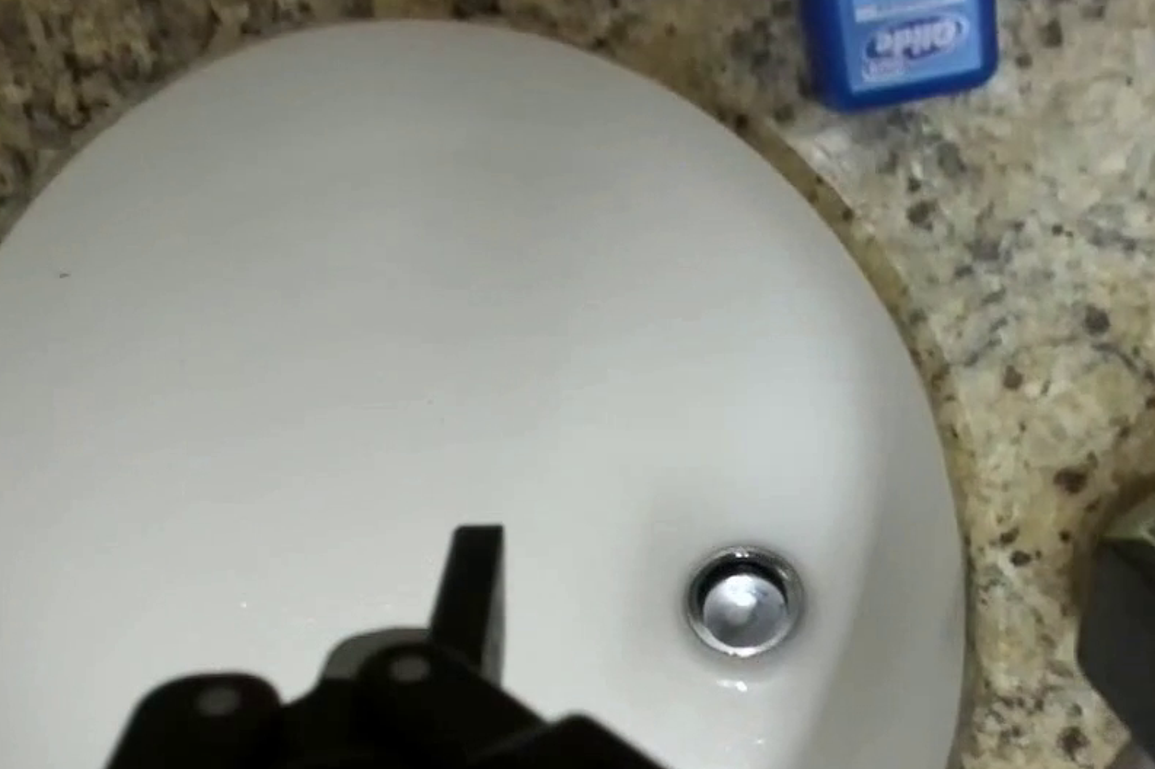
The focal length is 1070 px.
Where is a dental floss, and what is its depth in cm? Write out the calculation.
Location: (903, 12)
Edge pixels: (801, 15), (995, 7)
Size in pixels = sqrt((995 - 801)**2 + (15 - 7)**2) = 194 px
Physical size ~ 4.3 cm
Depth = focal length * physical size / size in pixels = 1070 * 4.3 / 194 = 23.7 cm
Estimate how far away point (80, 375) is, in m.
0.327
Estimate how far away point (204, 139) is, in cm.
28.7
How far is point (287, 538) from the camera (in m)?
0.383
